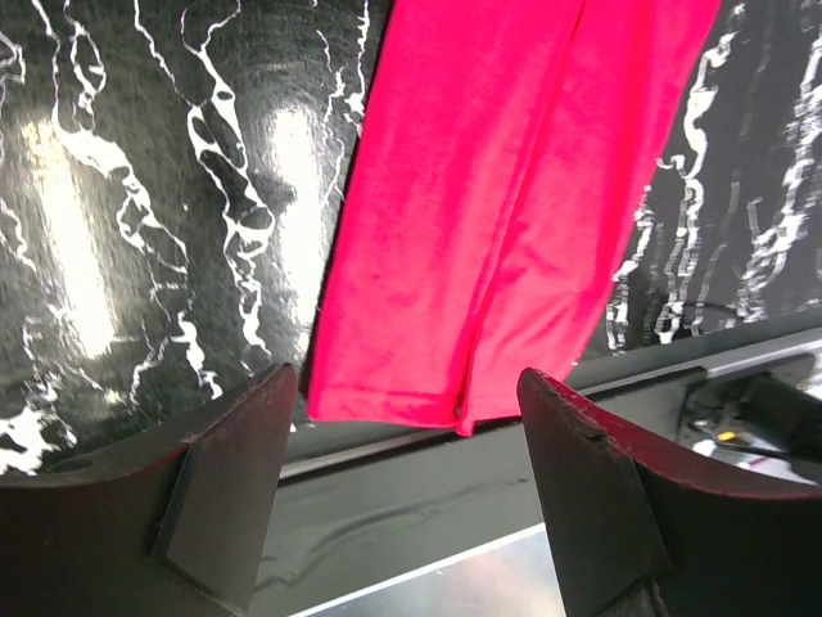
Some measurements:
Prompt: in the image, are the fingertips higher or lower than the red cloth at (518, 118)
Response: lower

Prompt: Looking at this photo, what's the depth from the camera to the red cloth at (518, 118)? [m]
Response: 0.301

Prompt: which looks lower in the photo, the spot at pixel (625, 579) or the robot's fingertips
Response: the spot at pixel (625, 579)

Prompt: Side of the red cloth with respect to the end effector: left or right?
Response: right

